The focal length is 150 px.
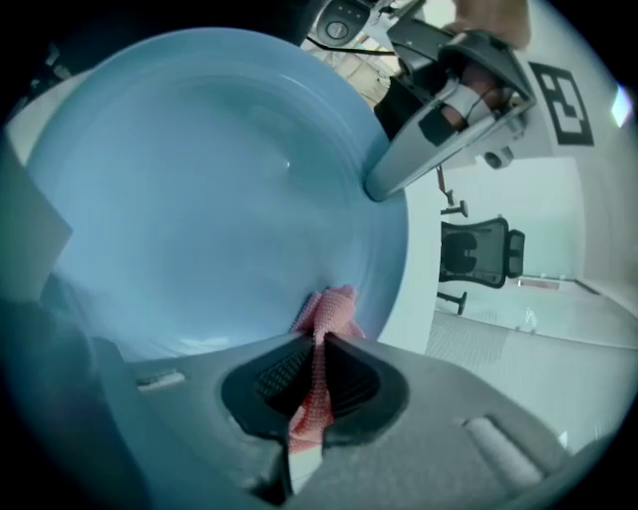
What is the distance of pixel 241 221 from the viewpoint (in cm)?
9.0

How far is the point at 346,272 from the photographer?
4.96 inches

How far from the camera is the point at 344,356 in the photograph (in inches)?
2.96

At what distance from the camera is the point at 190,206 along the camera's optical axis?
74 millimetres

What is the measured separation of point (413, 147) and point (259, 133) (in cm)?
10.5

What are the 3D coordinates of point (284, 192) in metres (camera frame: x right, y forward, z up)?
(-0.026, 0.101, 0.044)

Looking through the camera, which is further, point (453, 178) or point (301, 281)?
point (453, 178)

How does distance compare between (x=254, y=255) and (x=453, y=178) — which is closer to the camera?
(x=254, y=255)

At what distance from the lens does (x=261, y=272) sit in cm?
9.7

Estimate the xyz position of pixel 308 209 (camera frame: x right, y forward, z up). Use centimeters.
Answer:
(-0.9, 10.9, 3.4)

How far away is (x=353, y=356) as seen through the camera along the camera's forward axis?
68mm

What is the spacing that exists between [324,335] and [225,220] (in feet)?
0.340

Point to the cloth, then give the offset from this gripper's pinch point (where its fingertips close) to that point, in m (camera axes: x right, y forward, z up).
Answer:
(319, 341), offset (0.006, -0.007, -0.010)

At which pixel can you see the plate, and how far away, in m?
(199,179), 0.075 m

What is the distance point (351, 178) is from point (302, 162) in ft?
0.140

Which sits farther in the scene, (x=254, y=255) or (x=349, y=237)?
(x=349, y=237)

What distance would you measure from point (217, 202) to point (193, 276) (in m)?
0.049

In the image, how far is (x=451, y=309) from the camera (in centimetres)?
75.9

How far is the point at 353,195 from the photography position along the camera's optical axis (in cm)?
12.0
